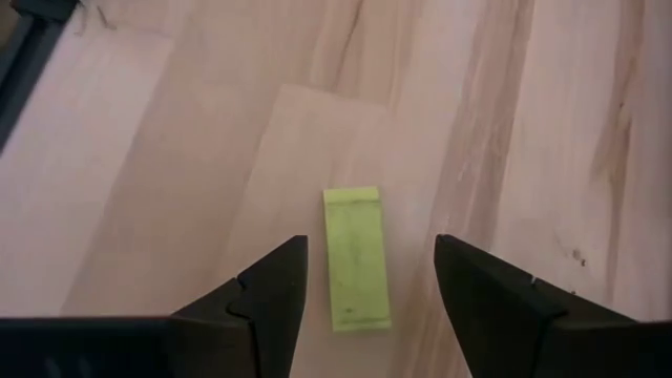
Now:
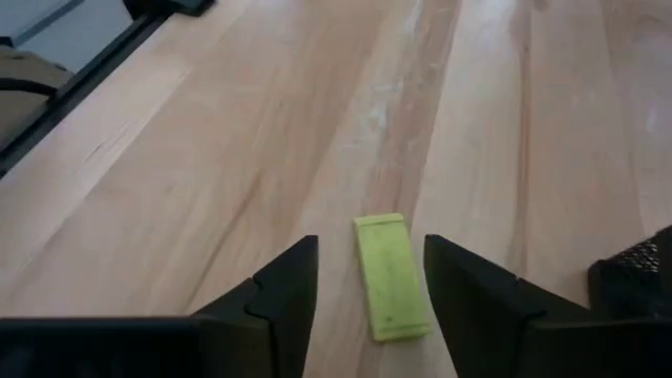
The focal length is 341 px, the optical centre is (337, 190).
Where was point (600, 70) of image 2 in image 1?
out of view
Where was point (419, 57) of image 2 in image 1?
out of view
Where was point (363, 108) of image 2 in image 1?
out of view
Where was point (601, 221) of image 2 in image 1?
out of view
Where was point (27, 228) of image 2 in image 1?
out of view
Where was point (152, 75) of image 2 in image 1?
out of view
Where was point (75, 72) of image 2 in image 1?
out of view
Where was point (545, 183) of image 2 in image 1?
out of view
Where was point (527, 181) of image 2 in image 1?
out of view
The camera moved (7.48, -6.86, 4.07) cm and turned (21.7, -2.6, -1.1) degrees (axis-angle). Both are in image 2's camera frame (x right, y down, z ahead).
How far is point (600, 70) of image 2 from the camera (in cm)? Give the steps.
Match in image 1: out of view, so can't triangulate
Depth by eye ≈ 19.5 cm
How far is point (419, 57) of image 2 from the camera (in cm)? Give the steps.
Match in image 1: out of view, so can't triangulate
Depth by eye ≈ 20.0 cm
